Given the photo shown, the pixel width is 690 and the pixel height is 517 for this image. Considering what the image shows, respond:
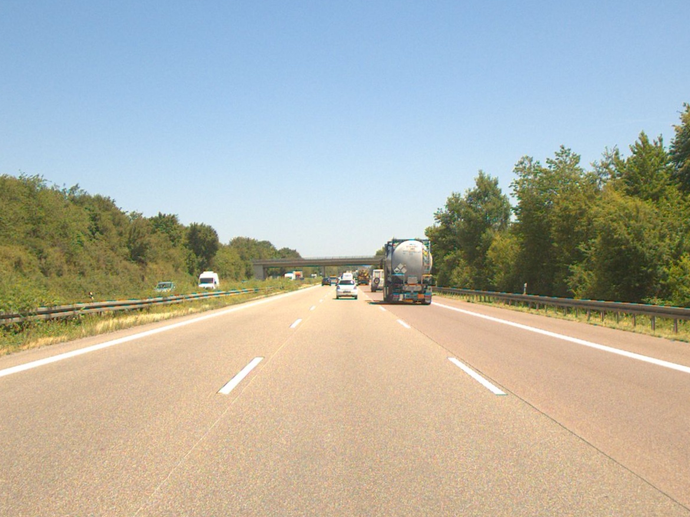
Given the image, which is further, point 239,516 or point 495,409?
point 495,409

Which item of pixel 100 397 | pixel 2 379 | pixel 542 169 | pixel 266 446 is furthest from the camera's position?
pixel 542 169

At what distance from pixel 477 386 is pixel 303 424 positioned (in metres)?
4.33

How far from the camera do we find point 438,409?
36.5 feet

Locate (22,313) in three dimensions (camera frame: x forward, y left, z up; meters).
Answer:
(23.33, 7.85, -1.27)

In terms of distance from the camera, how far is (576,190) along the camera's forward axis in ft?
185

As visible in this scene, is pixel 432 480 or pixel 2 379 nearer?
pixel 432 480

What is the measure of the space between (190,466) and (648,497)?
3.60 meters

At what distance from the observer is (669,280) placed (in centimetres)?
4088

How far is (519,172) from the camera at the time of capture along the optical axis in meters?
65.4

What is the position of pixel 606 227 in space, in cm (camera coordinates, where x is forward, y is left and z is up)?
(4701, -1297, 144)

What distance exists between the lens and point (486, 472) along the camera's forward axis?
7458mm

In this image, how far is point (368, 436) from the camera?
9.21 metres

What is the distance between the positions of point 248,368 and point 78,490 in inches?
365

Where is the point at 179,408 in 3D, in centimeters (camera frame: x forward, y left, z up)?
(1117, 194, -168)

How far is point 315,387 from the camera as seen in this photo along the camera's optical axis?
1337 centimetres

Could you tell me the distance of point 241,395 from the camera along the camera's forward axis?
494 inches

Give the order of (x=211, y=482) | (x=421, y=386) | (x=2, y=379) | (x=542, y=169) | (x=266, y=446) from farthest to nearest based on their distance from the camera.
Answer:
(x=542, y=169)
(x=2, y=379)
(x=421, y=386)
(x=266, y=446)
(x=211, y=482)

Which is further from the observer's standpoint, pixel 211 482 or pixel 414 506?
pixel 211 482

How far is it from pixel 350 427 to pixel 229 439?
1.34m

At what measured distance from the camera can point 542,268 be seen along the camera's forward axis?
6304cm

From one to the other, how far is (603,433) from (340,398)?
3823 millimetres

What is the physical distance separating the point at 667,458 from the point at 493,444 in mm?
1546
